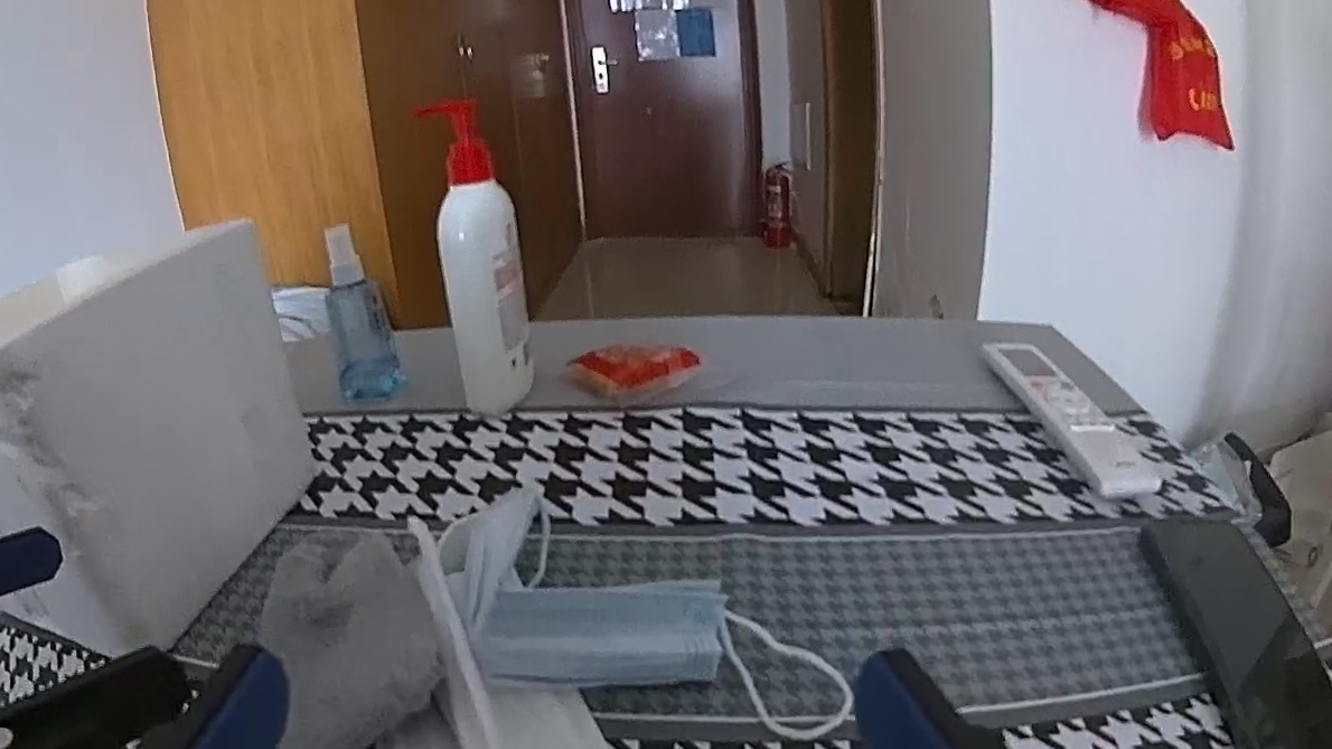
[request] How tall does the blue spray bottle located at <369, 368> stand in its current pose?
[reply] 119mm.
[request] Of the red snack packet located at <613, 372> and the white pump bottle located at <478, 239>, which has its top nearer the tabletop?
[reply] The red snack packet.
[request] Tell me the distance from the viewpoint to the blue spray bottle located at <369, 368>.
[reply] 476mm.
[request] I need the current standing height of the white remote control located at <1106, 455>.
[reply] 22mm.
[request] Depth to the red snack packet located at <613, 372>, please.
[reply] 441mm.
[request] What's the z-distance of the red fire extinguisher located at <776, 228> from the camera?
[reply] 3461mm.
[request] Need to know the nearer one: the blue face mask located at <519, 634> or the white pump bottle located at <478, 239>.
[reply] The blue face mask.
